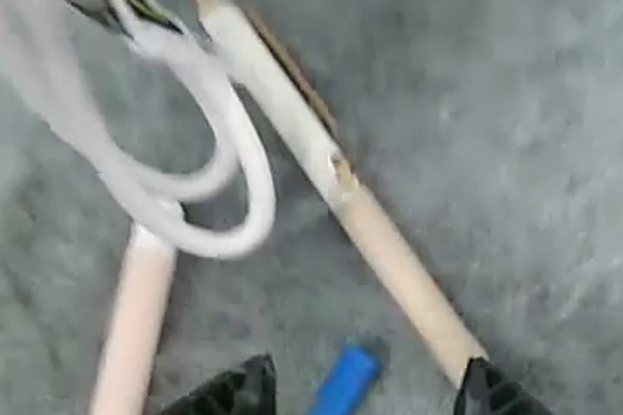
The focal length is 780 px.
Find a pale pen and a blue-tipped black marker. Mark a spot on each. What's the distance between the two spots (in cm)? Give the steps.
Pale pen: at (127, 335), depth ~ 20.1 cm
Blue-tipped black marker: at (339, 393), depth ~ 19.8 cm
Offset in the image plane ~ 5.6 cm
Depth offset = 20.1 - 19.8 = 0.3 cm
Total distance = sqrt(offset in the image plane**2 + depth offset**2) = sqrt(5.6**2 + 0.3**2) = 5.6 cm
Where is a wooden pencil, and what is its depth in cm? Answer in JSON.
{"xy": [346, 188], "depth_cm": 20.2}
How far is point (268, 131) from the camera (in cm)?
21.7
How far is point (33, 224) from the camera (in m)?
0.218
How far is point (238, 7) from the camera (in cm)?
22.4
